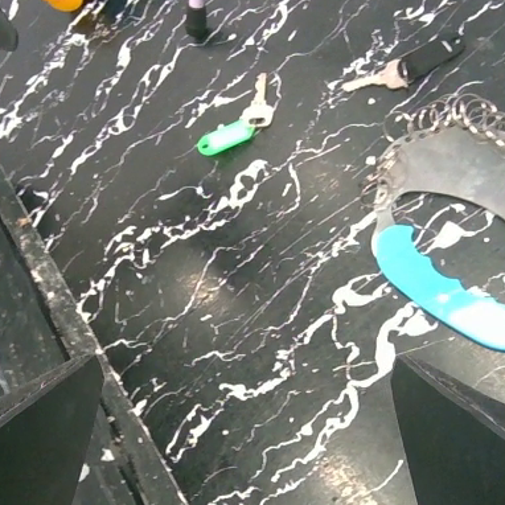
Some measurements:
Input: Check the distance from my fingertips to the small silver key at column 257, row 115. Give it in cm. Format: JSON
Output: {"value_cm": 32.0}
